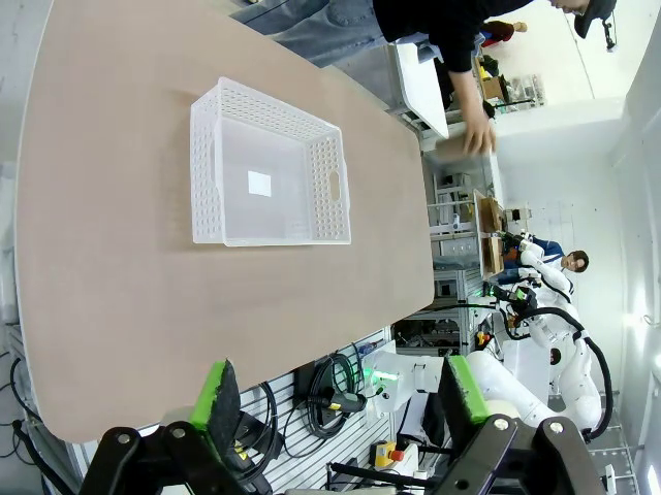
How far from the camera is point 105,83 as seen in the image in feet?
1.16

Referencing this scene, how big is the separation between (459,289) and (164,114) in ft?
7.64

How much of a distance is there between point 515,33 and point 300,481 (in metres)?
5.46

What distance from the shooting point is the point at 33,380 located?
10.56 inches

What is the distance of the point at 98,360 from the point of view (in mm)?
335

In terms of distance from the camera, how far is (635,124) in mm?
2662

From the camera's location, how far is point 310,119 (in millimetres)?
587

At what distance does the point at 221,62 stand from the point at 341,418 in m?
0.87

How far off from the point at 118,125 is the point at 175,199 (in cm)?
11.9

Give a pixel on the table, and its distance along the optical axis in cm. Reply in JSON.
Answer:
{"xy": [114, 269], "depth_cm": 36.4}

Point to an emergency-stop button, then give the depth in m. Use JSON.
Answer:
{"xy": [388, 450], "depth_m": 1.089}

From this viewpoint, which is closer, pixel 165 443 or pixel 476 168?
pixel 165 443

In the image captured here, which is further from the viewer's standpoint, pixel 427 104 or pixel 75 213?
pixel 427 104

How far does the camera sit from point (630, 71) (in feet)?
10.31

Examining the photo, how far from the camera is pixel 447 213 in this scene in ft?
13.22

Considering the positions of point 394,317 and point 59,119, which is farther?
point 394,317

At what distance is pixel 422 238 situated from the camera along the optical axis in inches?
45.48

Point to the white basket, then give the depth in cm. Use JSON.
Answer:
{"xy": [268, 165], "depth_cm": 58.9}

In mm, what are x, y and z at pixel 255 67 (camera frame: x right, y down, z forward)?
(-125, -314, 574)

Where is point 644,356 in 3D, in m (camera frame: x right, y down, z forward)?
(3.368, 1.107, 2.855)
